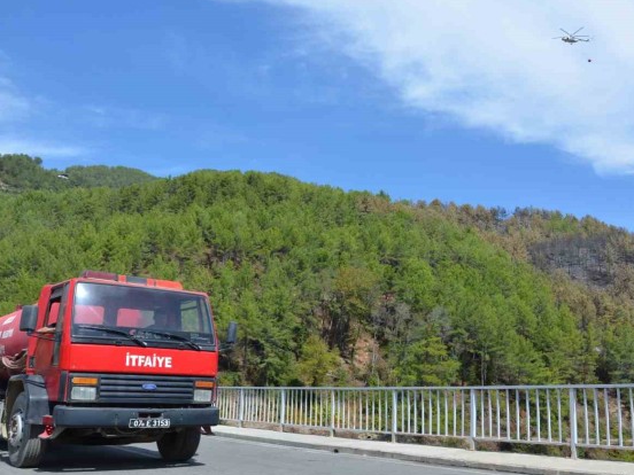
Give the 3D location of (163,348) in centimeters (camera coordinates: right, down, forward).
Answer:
(-203, 147, 855)

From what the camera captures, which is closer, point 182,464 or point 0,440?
point 182,464

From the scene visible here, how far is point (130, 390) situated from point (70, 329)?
1080mm

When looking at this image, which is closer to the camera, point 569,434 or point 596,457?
point 569,434

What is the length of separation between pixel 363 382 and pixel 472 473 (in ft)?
213

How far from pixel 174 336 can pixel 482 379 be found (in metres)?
68.2

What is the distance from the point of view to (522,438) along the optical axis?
32.8 ft

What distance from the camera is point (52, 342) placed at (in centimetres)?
849

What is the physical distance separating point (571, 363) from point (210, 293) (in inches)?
1759

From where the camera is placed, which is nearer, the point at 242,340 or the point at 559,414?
the point at 559,414

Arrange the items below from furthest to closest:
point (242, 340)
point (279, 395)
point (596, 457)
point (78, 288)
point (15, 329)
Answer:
point (242, 340), point (279, 395), point (596, 457), point (15, 329), point (78, 288)

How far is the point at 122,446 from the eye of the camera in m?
12.2

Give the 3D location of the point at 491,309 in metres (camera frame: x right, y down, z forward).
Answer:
(20.94, 8.63, 75.47)

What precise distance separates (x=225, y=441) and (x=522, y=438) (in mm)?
6854

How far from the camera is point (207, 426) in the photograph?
352 inches

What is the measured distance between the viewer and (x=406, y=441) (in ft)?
50.6

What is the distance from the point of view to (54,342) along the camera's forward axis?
8418 mm

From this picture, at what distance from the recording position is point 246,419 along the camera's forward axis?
17828 millimetres

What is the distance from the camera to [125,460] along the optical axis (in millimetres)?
9683

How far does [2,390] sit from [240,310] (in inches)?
2342

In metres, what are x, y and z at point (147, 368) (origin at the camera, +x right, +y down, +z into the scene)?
(-2.21, 1.72, 8.41)

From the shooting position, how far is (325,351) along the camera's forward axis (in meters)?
70.2

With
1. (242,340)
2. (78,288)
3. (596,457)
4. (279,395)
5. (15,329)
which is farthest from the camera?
(242,340)
